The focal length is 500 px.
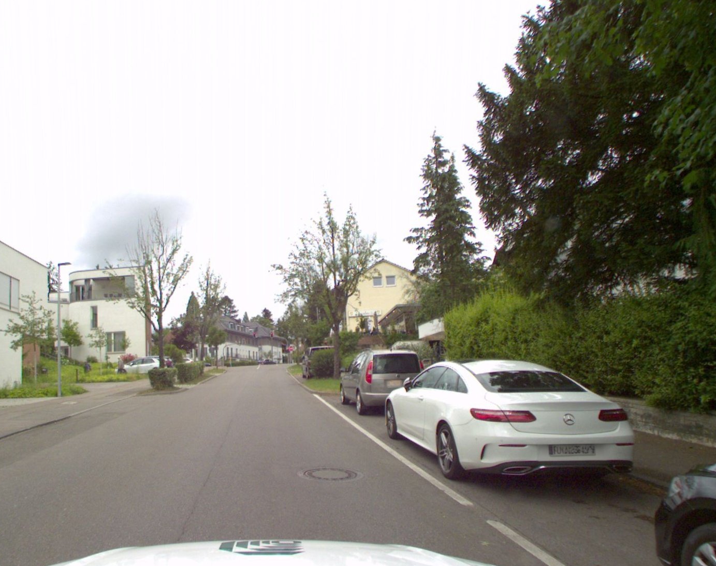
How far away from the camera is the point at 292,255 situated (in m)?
22.7

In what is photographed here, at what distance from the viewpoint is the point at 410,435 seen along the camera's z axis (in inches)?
310

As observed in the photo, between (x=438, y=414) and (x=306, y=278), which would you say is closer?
(x=438, y=414)

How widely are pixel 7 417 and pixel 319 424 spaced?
9075 mm

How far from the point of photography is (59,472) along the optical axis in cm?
607

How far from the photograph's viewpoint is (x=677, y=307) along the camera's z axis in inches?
330

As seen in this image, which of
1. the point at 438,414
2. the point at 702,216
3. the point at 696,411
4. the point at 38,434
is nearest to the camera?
the point at 438,414

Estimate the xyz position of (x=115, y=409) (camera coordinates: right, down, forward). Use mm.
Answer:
(-7664, 3876, 14338)

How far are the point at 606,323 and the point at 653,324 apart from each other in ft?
3.18

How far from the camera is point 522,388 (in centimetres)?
603

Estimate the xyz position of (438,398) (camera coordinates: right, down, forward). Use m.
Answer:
(0.99, 1.51, 6.79)

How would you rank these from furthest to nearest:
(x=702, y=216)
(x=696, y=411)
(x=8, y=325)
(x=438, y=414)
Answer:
(x=8, y=325) → (x=696, y=411) → (x=702, y=216) → (x=438, y=414)

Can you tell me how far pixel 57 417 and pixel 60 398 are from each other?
711 cm

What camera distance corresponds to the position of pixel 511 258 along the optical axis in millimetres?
11370

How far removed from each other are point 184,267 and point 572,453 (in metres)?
20.1

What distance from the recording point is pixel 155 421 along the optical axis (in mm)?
11342

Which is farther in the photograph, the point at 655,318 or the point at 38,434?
the point at 38,434

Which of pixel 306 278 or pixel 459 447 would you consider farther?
pixel 306 278

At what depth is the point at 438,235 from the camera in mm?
23342

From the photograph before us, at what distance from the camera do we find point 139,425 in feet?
34.4

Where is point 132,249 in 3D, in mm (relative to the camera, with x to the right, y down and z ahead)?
(-10281, -1572, 21663)

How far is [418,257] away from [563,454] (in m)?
18.5

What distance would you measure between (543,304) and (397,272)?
4611 cm
